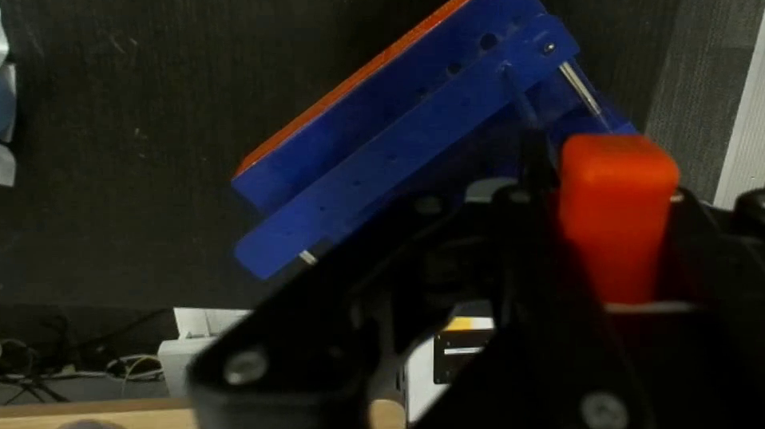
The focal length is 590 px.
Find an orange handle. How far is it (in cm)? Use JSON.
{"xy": [616, 213], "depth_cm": 11.4}
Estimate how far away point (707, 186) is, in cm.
136.4
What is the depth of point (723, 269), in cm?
9.5
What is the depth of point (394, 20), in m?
0.29
